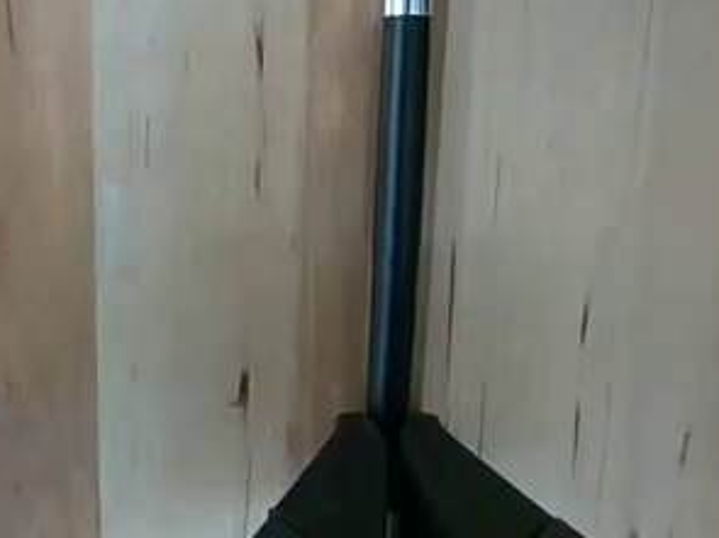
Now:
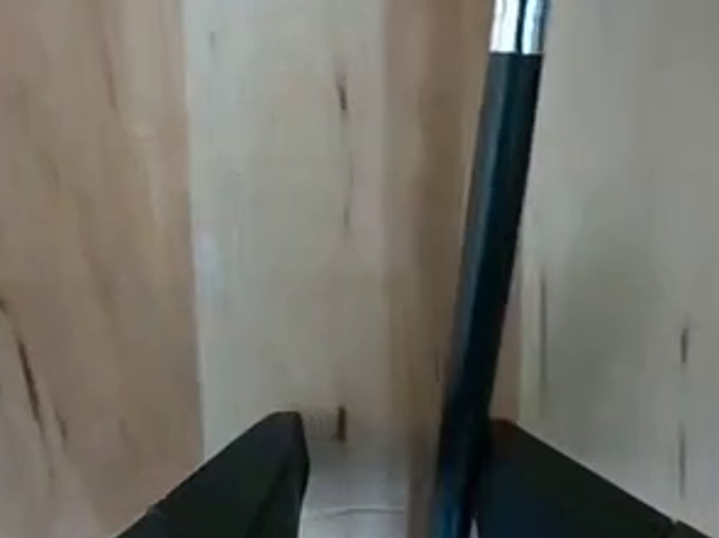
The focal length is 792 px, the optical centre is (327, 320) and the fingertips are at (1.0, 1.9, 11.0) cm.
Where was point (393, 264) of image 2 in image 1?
[305, 224]
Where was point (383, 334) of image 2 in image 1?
[293, 297]
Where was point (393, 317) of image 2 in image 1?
[304, 280]
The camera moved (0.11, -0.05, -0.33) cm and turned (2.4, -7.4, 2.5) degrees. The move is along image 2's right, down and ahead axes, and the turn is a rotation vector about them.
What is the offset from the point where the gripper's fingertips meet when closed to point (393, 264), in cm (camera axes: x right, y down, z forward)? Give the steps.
Match in image 1: (305, 224)
Lens distortion: small
With the camera's turn undone = (305, 224) rotated by (-2.4, 7.4, -2.5) degrees = (404, 256)
Parallax in x = 404 - 393 = 11 px
Pixels from centre = 404 - 327 = 77 px
Depth = (focal length * move right - pixels from centre * move ahead) / parallax = (792 * 0.11 - 77 * (-0.33)) / 11 = (87.12 - (-25.41)) / 11 = 112.53 / 11 = 10.2 cm
Right of the camera = (x - centre x) * depth / focal length = (393 - 327) * 10.2 / 792 = 0.8 cm
Down from the camera = (y - centre y) * depth / focal length = (264 - 320) * 10.2 / 792 = -0.7 cm
Offset = (right, down, depth) - fingertips = (0.8, -0.7, 10.2) - (1.0, 1.9, 11.0) = (-0.2, -2.6, -0.8) cm
Would closing now pinch that exact spot? no
